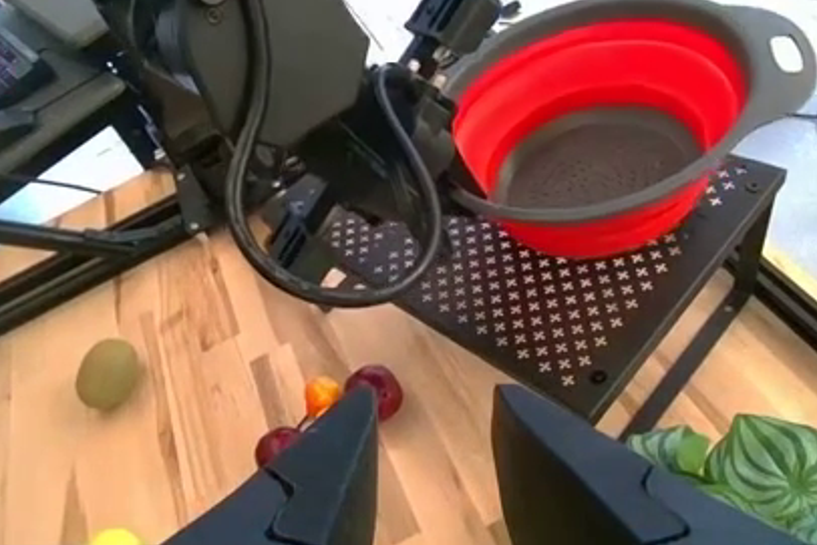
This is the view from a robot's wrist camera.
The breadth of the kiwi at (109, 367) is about 6 cm.
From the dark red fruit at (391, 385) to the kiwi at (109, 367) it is 29 cm.
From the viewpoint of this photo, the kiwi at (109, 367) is 63 cm away.
